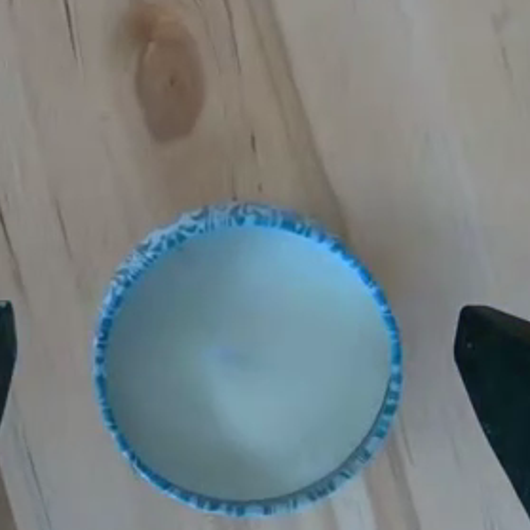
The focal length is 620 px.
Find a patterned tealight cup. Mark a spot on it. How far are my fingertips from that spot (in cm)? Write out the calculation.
Where the fingertips would meet: at (239, 345), depth ≈ 11.0 cm
Patterned tealight cup: at (247, 354), depth ≈ 12.6 cm
Forward = object depth − fingertip depth = 12.6 − 11.0 = 1.6 cm
Right of the fingertips ≈ 0.3 cm
Down from the fingertips ≈ 0.5 cm
Total distance = √(forward² + right² + down²) = √(1.6² + 0.3² + 0.5²) = 1.7 cm
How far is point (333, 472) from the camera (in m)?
0.123
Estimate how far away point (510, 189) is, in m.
0.153
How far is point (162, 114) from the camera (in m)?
0.152
